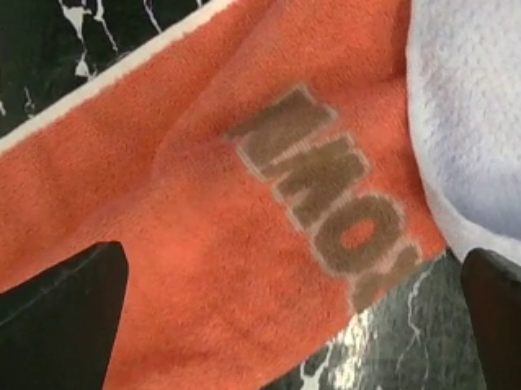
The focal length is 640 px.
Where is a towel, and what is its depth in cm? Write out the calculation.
Position in the image: (240, 150)
Edge pixels: (85, 85), (270, 381)
Size in pixels = √((270 - 85)² + (381 - 85)²) = 349 px
Physical size ≈ 13.7 cm
Distance = focal length · physical size / size in pixels = 640 · 13.7 / 349 = 25.1 cm
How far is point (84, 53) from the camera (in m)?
0.249
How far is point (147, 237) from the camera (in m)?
0.239
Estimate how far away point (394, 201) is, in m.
0.255
